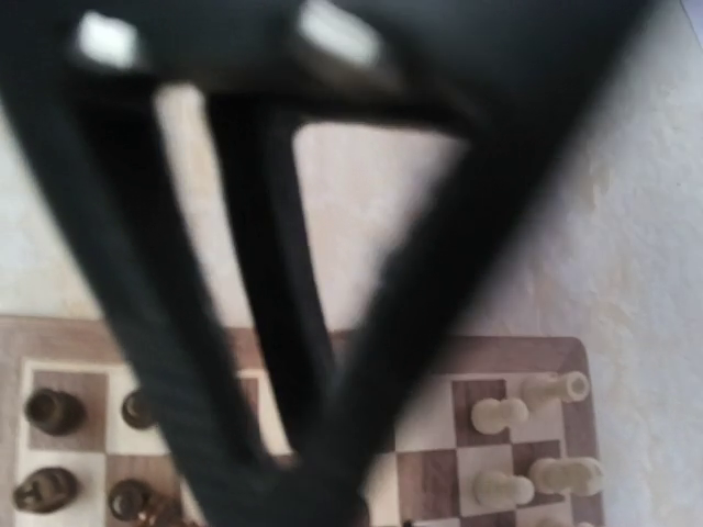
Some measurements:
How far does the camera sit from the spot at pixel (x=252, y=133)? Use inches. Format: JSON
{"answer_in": 3.7}

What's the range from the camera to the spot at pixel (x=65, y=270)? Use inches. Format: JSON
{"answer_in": 9.3}

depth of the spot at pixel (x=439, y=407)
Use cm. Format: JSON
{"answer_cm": 24.5}

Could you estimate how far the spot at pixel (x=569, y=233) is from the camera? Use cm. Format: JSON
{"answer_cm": 33.7}

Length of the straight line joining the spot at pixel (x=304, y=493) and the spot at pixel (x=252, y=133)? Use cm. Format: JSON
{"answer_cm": 6.0}

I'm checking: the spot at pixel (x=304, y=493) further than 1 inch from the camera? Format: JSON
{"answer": true}

